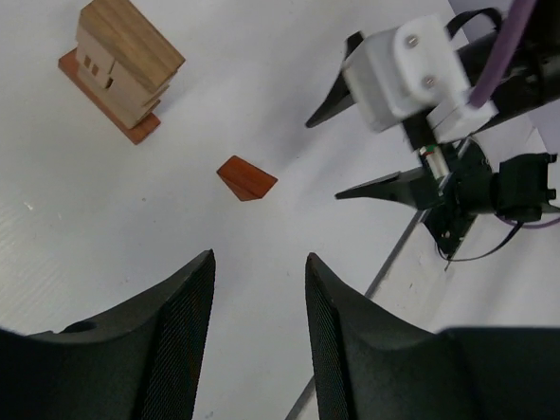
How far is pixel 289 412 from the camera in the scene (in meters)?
0.416

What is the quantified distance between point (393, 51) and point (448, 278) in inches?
20.01

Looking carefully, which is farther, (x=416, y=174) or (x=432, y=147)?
(x=416, y=174)

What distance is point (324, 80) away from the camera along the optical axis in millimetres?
472

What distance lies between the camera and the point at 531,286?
733 mm

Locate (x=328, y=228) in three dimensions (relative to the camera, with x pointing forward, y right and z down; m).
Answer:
(0.461, 0.060, 0.022)

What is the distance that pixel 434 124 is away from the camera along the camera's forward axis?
19.9 centimetres

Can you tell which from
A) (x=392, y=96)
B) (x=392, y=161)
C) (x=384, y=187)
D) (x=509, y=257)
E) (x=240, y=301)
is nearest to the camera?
(x=392, y=96)

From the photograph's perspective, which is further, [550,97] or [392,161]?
[392,161]

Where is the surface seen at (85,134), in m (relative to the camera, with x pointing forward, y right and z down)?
(0.319, -0.170, -0.066)

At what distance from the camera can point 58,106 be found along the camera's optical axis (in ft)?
1.014

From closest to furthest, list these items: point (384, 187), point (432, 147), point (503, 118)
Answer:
point (432, 147) → point (503, 118) → point (384, 187)

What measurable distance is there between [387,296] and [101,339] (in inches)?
19.06

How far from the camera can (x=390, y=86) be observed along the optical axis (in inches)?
7.19

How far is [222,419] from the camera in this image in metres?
0.371

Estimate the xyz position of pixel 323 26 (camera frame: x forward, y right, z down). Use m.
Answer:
(0.476, 0.056, -0.235)

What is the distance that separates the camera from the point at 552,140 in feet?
2.470

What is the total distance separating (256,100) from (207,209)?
5.39 inches

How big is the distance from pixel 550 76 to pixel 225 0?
1.053 ft

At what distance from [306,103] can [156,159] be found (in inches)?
7.83

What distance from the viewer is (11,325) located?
282mm

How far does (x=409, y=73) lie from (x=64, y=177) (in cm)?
28.0
